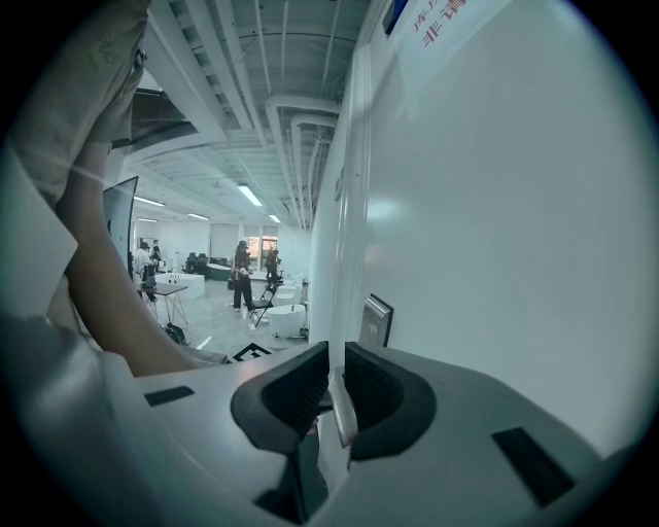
### Can you tell me whether pixel (224,249) or pixel (292,178) is closer to the camera?
Pixel (292,178).

### Find the depth of pixel (324,140). [meters] No need to be exact.
About 1.1 m.

### what's the gap in depth from pixel (394,130) to pixel (242,173)
[meters] No need to be exact.
About 2.0 m.

### Of pixel (396,180) and pixel (288,316), which lies nearer to the camera?
Pixel (396,180).

